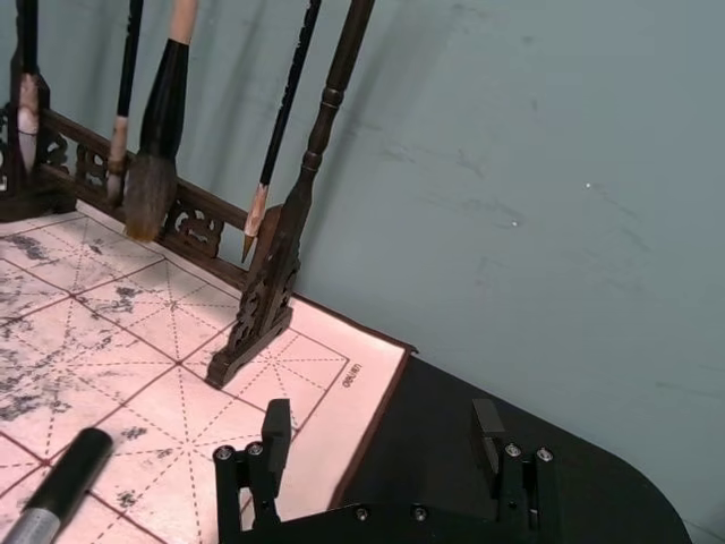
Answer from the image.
Prompt: Give the depth of pixel (688, 117) relative to the camera. (in m)
Response: 0.329

Prompt: More than 0.5 m between the camera and pixel (104, 495)? True or false?
Response: False

Prompt: How far away from the viewer does pixel (460, 487) sit, in m?
Response: 0.308

Prompt: I'd like to know the distance between pixel (373, 79) and pixel (104, 495). (in m)
Response: 0.348

